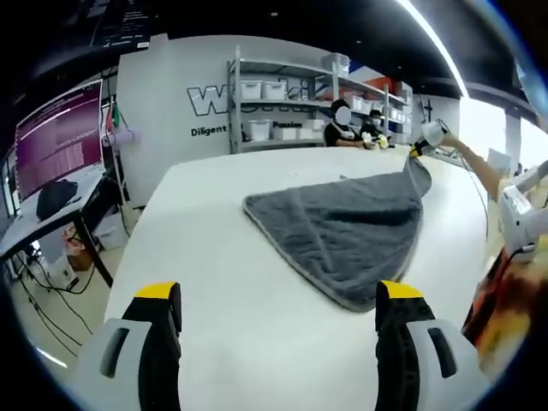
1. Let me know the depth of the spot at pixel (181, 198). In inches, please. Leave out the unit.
17.7
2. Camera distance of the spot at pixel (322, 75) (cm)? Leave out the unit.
239.2
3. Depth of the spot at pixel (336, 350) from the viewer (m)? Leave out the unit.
0.117
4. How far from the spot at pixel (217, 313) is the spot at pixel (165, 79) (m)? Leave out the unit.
2.881
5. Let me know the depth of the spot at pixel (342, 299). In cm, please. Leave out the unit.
16.2
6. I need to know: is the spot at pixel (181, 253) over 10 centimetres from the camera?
Yep
